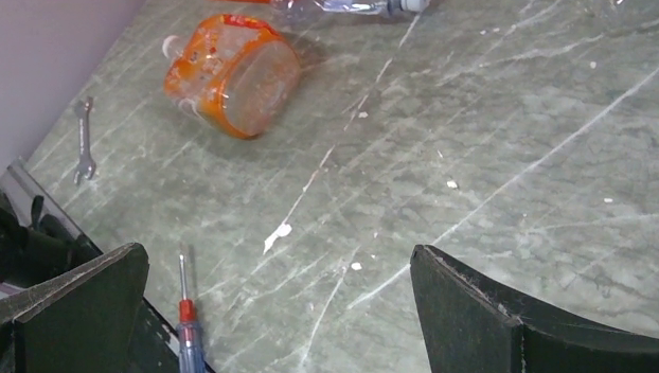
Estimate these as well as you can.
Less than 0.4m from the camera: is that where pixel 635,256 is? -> yes
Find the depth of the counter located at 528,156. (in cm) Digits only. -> 33.5
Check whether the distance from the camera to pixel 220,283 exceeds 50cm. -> no
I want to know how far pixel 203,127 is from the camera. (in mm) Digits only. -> 517
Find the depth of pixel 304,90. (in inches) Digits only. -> 18.5
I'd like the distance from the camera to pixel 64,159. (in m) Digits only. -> 0.631
